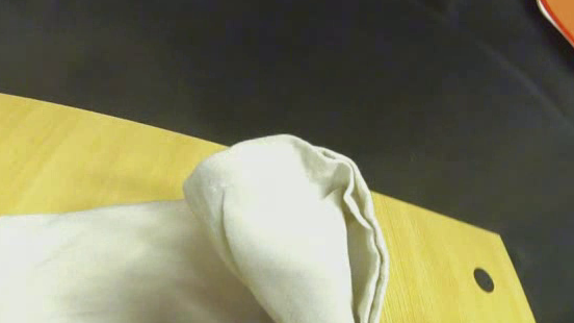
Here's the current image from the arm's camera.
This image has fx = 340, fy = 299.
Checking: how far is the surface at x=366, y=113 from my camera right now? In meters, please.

0.388 m

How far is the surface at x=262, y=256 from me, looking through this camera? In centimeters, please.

11.0 cm

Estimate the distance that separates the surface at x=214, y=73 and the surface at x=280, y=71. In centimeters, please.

7.2 cm

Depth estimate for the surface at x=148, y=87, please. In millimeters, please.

372 mm

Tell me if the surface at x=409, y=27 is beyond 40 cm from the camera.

no

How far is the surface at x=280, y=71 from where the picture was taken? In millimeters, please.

348 mm

